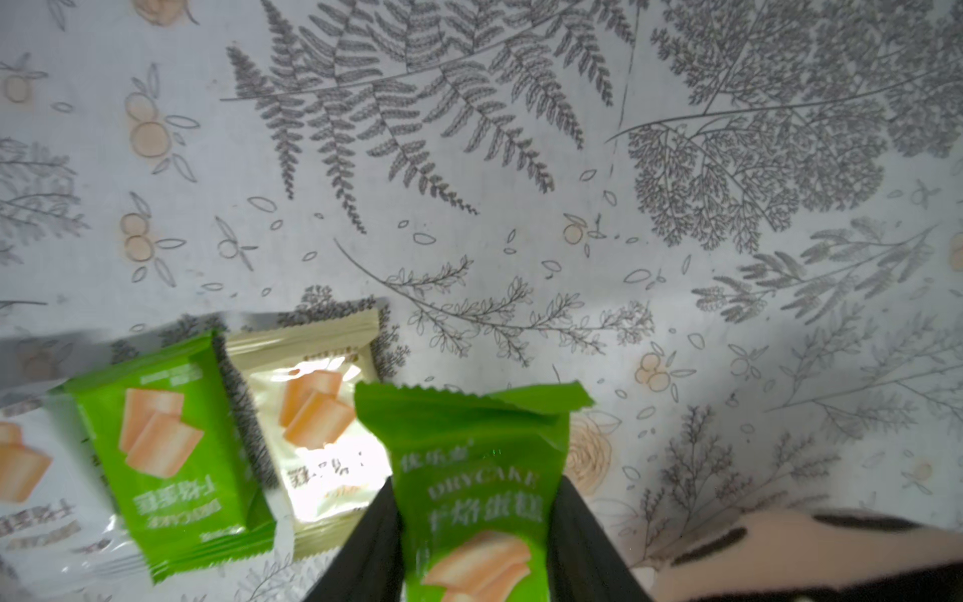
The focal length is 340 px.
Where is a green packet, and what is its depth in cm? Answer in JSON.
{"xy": [155, 410], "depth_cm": 11.9}
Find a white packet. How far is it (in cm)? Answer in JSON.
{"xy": [78, 548], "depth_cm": 12.9}
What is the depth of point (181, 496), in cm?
12.5
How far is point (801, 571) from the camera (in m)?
0.104
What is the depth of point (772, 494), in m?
0.160
